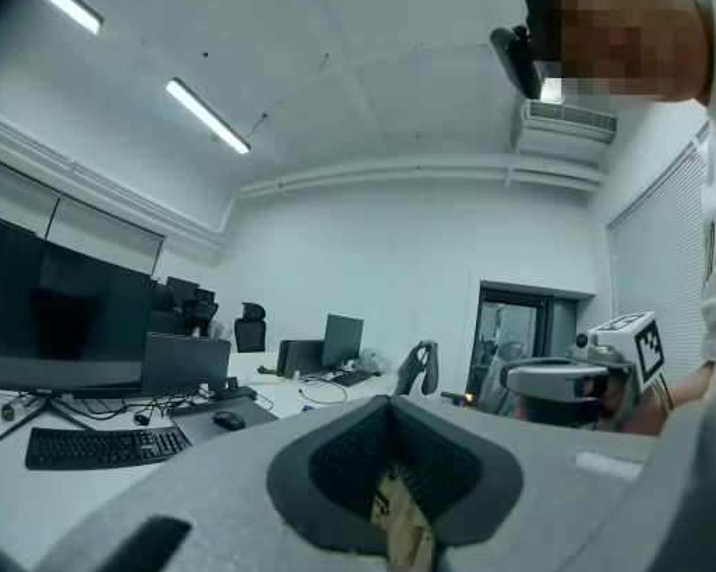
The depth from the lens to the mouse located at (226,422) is 0.60 metres.
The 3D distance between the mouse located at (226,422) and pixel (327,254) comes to 2.22 metres.
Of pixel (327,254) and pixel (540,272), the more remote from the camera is pixel (327,254).
